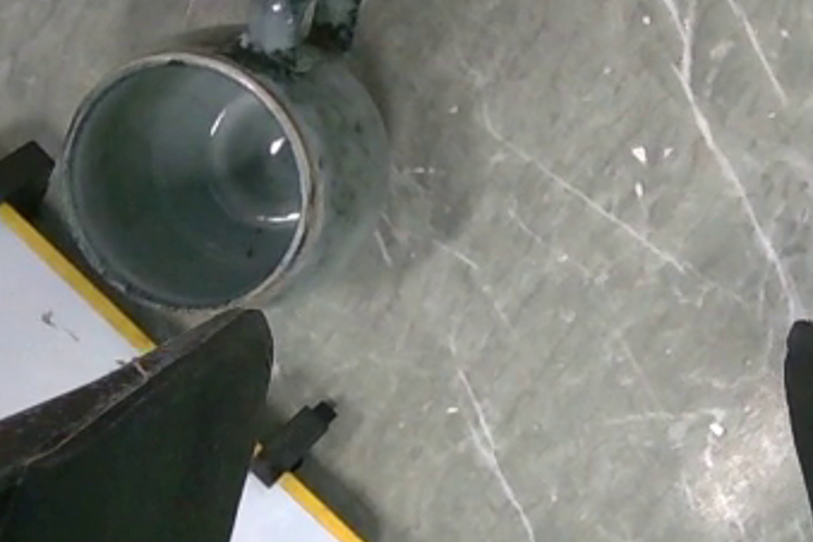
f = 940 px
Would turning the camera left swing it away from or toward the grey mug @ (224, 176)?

Toward

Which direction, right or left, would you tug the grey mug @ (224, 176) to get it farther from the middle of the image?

Left

